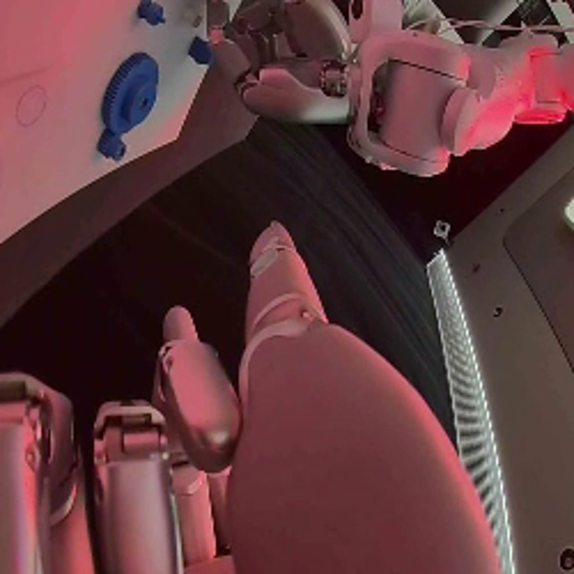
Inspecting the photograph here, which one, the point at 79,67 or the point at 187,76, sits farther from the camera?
the point at 187,76

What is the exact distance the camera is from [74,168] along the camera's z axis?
0.759ft

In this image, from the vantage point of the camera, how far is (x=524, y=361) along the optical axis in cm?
146.5

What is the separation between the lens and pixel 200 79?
0.360m

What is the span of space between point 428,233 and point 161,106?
269.2 cm

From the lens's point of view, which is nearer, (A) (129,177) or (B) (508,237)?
(A) (129,177)

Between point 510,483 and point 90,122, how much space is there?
1771 millimetres

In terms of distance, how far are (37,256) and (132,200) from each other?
0.580 feet

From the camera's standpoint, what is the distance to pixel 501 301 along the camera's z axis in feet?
6.072

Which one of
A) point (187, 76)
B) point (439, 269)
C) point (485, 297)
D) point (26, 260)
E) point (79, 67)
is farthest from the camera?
point (439, 269)

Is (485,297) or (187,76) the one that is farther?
(485,297)

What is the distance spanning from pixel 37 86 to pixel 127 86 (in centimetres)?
8.4

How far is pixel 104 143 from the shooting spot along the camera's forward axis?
0.804ft

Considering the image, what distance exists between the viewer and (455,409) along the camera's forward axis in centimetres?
168.7

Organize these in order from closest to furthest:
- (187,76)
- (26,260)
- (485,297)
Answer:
(26,260) → (187,76) → (485,297)

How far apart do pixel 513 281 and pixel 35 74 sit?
2418 mm

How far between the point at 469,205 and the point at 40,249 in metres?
2.990

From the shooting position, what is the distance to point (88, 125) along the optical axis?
0.218 meters

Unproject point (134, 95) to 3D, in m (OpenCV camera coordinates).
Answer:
(-0.122, -0.134, 0.228)

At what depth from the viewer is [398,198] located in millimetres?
2567

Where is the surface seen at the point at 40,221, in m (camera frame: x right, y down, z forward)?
(-0.225, -0.061, 0.234)

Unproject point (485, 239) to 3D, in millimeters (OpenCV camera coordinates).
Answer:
(1636, -378, 2316)

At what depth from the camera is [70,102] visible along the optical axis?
181 mm
